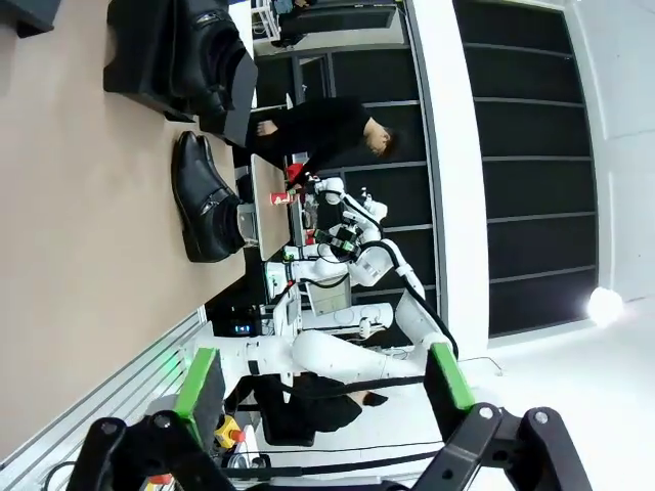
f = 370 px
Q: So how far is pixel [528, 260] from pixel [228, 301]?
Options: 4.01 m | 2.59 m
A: 4.01 m
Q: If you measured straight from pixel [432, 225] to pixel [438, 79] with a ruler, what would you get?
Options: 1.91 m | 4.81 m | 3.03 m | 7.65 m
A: 1.91 m
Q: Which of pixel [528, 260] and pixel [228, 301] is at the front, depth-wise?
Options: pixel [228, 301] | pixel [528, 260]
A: pixel [228, 301]
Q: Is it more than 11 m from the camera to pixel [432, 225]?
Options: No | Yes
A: No
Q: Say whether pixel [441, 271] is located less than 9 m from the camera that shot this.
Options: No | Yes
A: Yes
